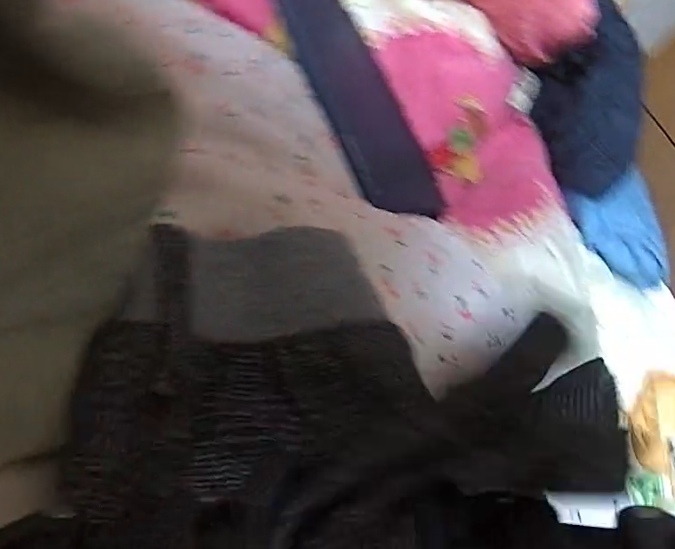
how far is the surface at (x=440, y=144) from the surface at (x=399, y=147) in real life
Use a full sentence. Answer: The vector from the surface at (x=399, y=147) to the surface at (x=440, y=144) has a length of 102 millimetres.
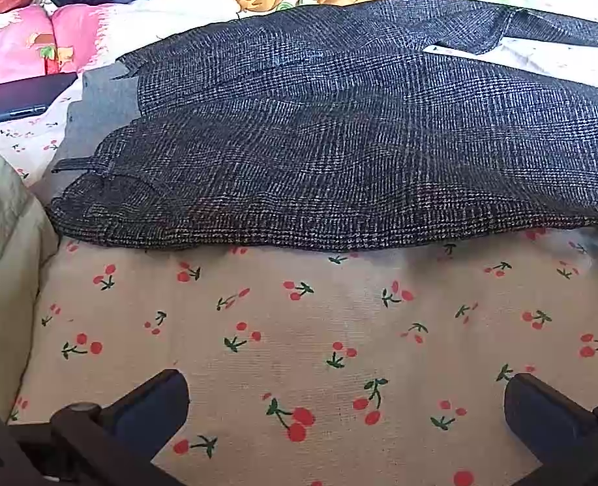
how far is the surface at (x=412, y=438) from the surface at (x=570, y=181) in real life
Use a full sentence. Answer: The vector from the surface at (x=570, y=181) to the surface at (x=412, y=438) has a length of 179 millimetres.
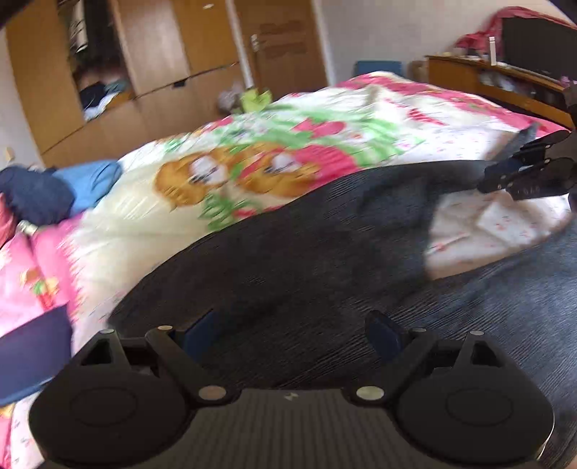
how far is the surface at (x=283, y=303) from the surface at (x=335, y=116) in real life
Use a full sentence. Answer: The vector from the surface at (x=335, y=116) to the surface at (x=283, y=303) has a length of 581 millimetres.
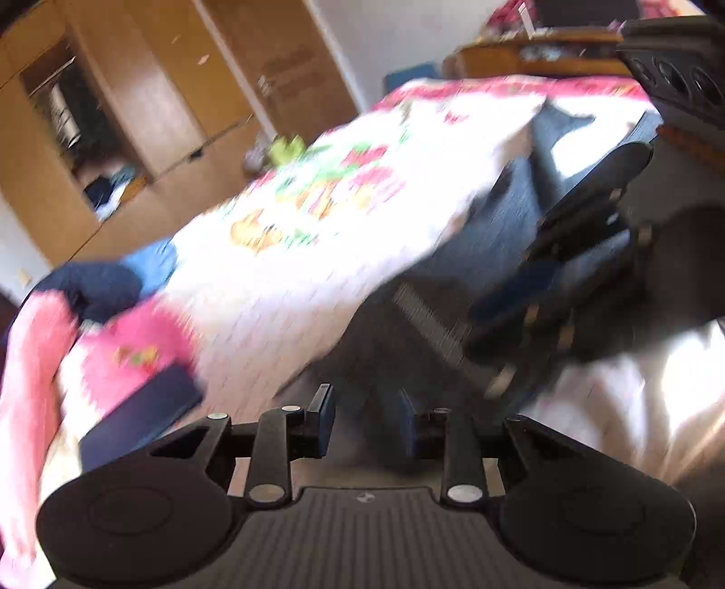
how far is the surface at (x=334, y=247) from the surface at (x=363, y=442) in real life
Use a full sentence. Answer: The vector from the surface at (x=363, y=442) to the surface at (x=334, y=247) has a length of 291 millimetres.
